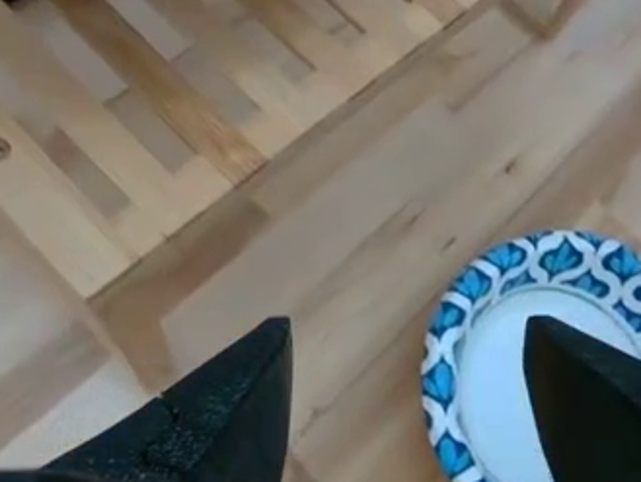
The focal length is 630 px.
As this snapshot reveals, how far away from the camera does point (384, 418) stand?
0.364 metres

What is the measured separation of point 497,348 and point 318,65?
8.96 inches

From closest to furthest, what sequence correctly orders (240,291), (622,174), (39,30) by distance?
(39,30), (240,291), (622,174)

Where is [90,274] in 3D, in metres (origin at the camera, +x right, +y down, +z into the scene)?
(-0.068, 0.010, 0.191)

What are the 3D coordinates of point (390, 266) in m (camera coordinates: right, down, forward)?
(0.045, 0.016, 0.401)

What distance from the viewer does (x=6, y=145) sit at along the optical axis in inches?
8.01

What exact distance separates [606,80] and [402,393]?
31.0cm

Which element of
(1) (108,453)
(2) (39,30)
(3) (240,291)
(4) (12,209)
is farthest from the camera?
(3) (240,291)

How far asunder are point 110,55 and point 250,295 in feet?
0.618

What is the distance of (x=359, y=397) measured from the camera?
0.367 m

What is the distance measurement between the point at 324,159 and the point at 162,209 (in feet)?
0.761

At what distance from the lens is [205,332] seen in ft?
1.207

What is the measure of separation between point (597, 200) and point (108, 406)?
35.1 cm

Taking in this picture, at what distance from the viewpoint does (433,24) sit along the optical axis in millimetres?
251

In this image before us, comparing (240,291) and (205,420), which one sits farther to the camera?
(240,291)

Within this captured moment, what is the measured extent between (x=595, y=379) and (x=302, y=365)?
298 mm

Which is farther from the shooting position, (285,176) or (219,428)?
(285,176)

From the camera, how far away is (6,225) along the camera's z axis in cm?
19.9

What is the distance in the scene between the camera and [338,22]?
0.246 metres

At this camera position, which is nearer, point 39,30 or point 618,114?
point 39,30

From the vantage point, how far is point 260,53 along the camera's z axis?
23.2 cm

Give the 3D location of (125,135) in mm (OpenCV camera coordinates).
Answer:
(-64, -35, 211)

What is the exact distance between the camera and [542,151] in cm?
45.6
